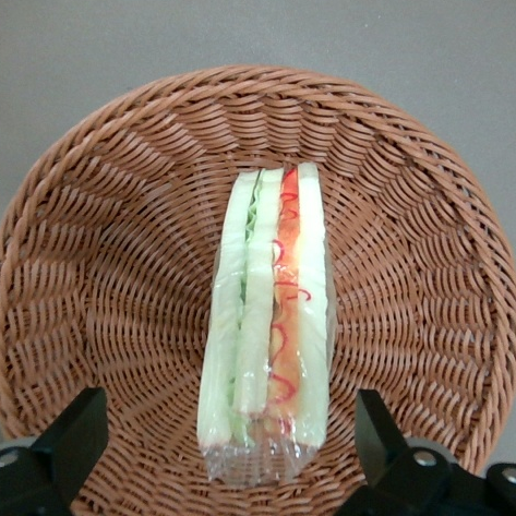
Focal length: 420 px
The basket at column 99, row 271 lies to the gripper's left.
